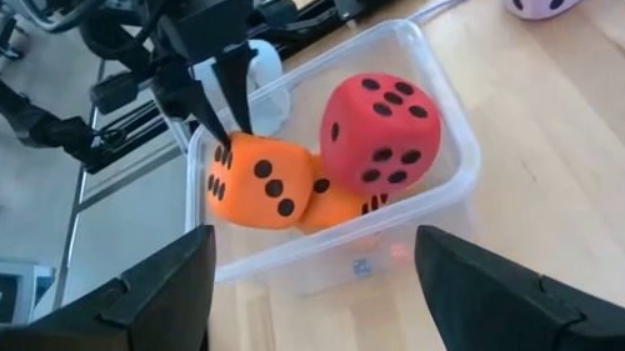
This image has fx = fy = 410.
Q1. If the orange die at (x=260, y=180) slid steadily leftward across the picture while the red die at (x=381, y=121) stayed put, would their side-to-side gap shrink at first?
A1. no

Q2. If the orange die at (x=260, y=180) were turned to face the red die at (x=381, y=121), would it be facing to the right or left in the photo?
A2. right

